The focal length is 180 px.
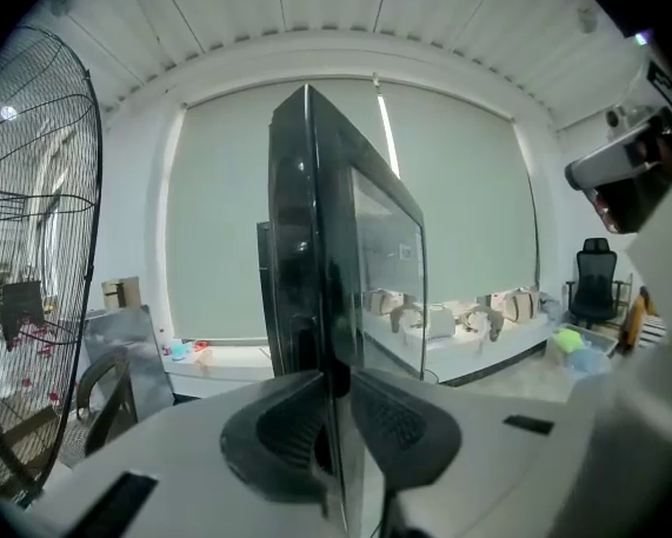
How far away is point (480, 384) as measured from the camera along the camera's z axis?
0.972m

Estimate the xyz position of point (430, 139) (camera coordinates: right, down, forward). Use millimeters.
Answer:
(754, -1052, 1182)

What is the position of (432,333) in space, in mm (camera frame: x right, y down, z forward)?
(679, 445, 1112)

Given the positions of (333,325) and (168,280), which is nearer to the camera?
(333,325)

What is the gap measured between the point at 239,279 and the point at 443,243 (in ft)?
4.845

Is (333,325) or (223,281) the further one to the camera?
(223,281)

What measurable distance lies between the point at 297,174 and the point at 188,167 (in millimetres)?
1685

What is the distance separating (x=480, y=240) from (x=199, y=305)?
2.259 meters

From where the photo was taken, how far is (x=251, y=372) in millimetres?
919

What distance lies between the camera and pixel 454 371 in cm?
100.1

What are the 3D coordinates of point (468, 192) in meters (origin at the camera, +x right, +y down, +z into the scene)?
(1.077, -0.637, 1.212)

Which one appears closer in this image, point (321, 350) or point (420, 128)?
point (321, 350)

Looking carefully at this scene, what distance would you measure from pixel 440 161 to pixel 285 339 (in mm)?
1649

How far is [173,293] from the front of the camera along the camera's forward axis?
1090 mm

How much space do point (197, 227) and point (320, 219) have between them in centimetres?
144.3

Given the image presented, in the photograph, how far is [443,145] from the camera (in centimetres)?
118.9

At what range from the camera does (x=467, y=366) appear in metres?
1.005

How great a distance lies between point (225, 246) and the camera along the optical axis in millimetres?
1117

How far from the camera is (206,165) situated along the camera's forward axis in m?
1.090

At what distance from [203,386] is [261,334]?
1.878 ft

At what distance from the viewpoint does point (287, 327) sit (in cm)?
10.2
